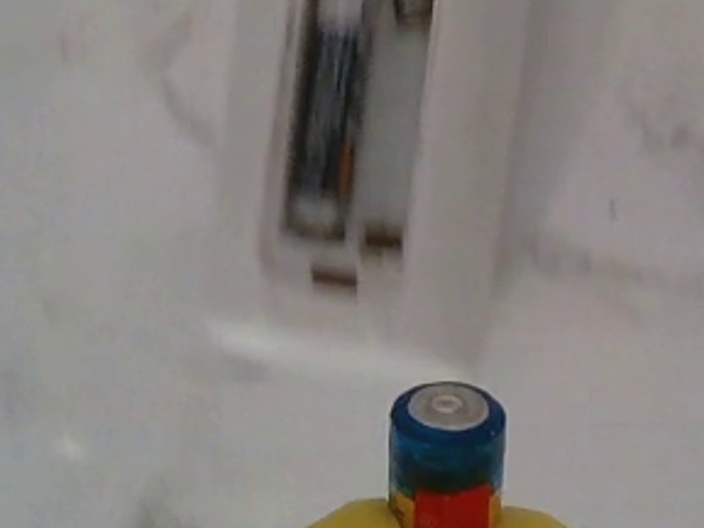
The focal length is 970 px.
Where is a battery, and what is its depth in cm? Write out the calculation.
Pixel: (331, 79)
Edge pixels: (295, 97), (363, 105)
Span in pixels = sqrt((363 - 295)**2 + (105 - 97)**2) = 68 px
Actual span ~ 1.1 cm
Distance = focal length * actual span / span in pixels = 970 * 1.1 / 68 = 15.7 cm
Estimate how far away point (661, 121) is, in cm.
16.5
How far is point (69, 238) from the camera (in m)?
0.188
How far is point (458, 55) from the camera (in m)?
0.152
